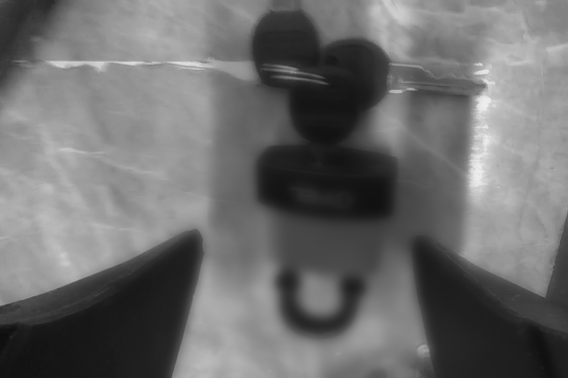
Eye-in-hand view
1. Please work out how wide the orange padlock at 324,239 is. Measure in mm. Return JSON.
{"value_mm": 40}
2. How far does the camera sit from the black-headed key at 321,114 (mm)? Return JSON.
{"value_mm": 120}
